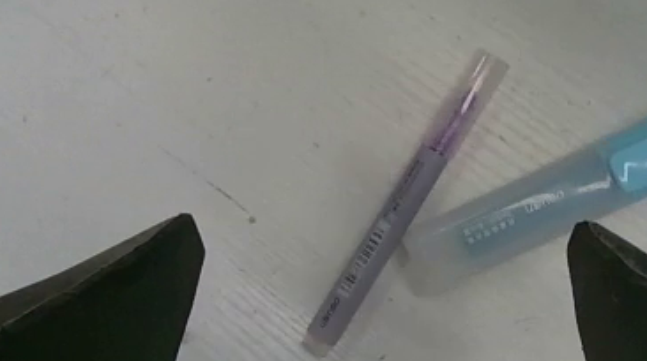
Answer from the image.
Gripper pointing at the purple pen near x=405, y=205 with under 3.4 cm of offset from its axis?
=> no
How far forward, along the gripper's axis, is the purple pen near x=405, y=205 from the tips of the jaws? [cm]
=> 5.7
